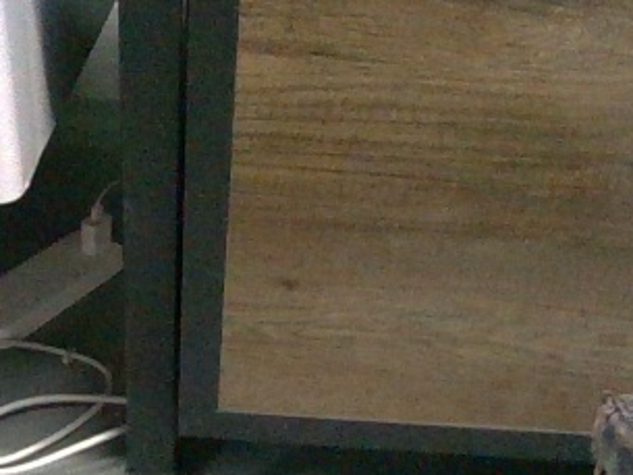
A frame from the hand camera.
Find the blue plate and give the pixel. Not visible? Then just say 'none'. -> none
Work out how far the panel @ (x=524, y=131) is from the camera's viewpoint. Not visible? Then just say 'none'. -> 536 mm
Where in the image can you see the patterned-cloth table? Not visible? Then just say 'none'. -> none
